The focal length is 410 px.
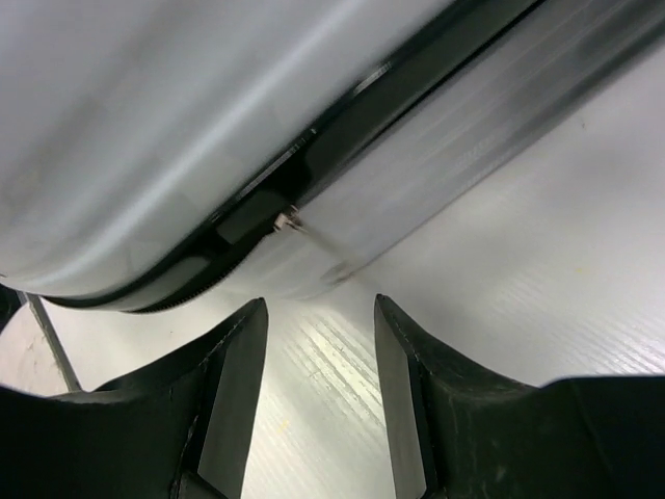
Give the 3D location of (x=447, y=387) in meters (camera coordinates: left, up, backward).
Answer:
(-0.019, -0.022, -0.069)

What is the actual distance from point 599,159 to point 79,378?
389mm

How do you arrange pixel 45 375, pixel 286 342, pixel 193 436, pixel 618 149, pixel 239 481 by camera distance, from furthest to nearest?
1. pixel 45 375
2. pixel 286 342
3. pixel 618 149
4. pixel 239 481
5. pixel 193 436

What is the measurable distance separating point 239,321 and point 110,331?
0.266m

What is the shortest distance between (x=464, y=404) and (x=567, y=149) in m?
0.202

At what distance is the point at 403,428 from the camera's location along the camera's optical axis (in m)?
0.091

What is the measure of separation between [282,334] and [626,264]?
0.184m

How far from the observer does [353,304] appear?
23.7cm

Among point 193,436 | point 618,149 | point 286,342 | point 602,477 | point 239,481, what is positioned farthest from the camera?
point 286,342

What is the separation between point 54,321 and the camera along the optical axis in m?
0.362

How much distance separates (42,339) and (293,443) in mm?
278

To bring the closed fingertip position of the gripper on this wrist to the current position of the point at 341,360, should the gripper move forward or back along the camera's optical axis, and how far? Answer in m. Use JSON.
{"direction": "forward", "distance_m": 0.082}

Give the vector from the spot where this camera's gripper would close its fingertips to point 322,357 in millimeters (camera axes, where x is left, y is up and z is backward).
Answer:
(4, -39, -88)

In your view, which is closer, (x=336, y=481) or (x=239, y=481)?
(x=239, y=481)

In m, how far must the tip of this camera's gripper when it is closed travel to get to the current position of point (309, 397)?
0.105

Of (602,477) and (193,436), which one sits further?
(193,436)

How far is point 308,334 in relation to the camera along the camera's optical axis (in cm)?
24.5

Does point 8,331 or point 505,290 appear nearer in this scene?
point 505,290

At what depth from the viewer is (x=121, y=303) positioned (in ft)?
0.423

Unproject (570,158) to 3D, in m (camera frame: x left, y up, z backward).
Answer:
(-0.119, 0.050, -0.206)

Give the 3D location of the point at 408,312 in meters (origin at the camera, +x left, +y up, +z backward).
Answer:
(-0.038, -0.030, -0.221)

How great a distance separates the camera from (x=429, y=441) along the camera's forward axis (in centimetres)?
6.7

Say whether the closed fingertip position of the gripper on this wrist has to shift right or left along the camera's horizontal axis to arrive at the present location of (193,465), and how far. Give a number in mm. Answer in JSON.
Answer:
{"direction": "left", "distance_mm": 20}

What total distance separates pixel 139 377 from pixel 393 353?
5.8 cm

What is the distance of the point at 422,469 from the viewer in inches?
2.80

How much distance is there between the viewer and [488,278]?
0.683 ft

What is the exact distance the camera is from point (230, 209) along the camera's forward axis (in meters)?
0.116
